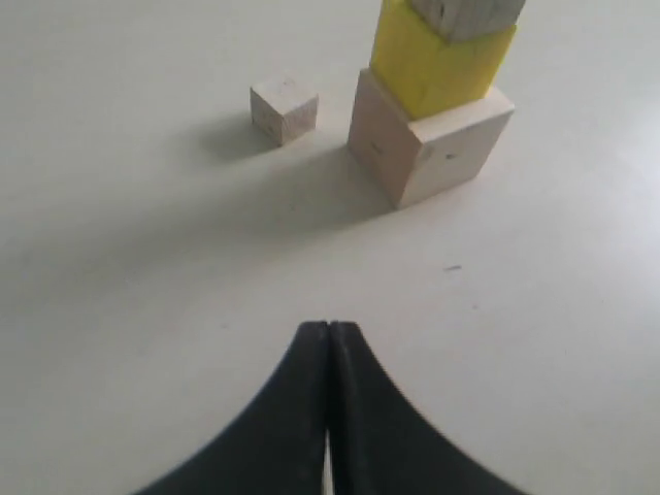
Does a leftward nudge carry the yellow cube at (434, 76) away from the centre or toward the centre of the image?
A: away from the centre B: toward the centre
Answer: B
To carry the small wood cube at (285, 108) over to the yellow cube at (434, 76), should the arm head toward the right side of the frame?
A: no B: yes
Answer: B
